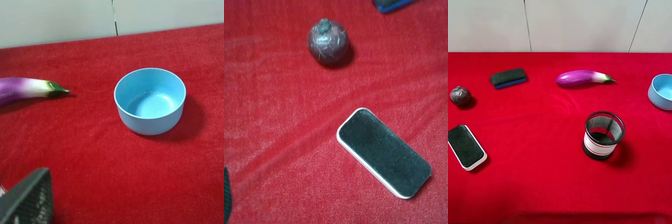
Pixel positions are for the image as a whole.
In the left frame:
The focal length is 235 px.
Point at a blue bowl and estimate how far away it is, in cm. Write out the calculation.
Pixel: (149, 101)
Edges: (150, 67), (150, 135)
Size in the image = 135 − 67 = 68 px
Real size ≈ 13.1 cm
Depth = focal length × real size / size in the image = 235 × 13.1 / 68 = 45.3 cm
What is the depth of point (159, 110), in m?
0.461
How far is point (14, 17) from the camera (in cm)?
63.7
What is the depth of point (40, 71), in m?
0.597
